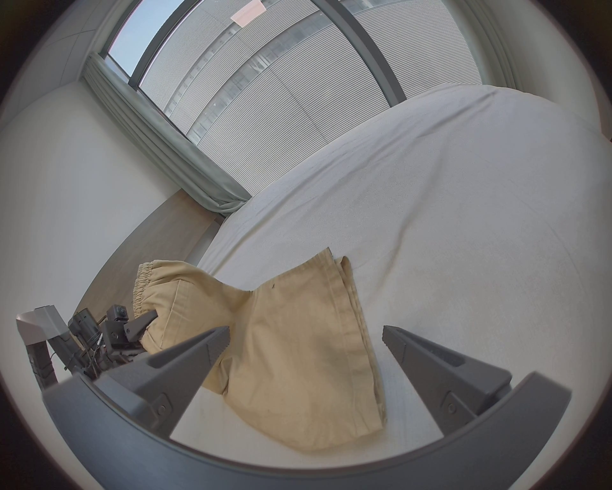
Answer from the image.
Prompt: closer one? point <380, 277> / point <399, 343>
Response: point <399, 343>

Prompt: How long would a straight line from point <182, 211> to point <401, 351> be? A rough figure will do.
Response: about 145 cm

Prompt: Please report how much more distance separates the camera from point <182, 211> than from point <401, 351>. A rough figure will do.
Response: about 101 cm

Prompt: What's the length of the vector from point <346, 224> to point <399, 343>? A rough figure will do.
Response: about 26 cm

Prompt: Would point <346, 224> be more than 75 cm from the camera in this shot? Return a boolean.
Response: false

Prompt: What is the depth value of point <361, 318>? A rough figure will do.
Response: about 18 cm

